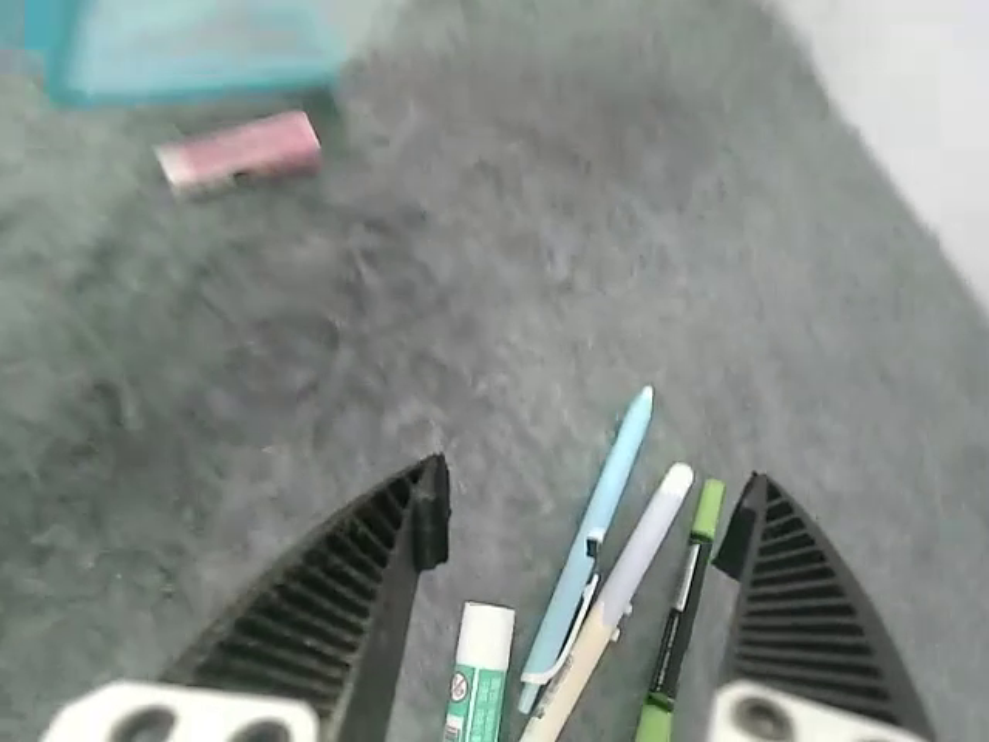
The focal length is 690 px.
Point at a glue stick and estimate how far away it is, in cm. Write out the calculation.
Location: (472, 667)
Edge pixels: (454, 671), (506, 677)
Size in the image = √((506 − 454)² + (677 − 671)²) = 52 px
True size ≈ 2.0 cm
Distance = focal length × true size / size in the image = 690 × 2.0 / 52 = 26.5 cm
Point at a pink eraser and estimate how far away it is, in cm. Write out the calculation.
Location: (241, 152)
Edge pixels: (162, 172), (317, 136)
Size in the image = √((317 − 162)² + (172 − 136)²) = 159 px
True size ≈ 6.3 cm
Distance = focal length × true size / size in the image = 690 × 6.3 / 159 = 27.3 cm
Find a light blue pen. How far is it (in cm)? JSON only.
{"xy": [597, 541], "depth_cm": 29.1}
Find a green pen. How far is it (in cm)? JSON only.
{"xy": [680, 612], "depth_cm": 29.6}
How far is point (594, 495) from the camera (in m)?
0.30
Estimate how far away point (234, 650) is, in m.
0.08
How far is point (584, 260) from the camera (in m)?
0.33
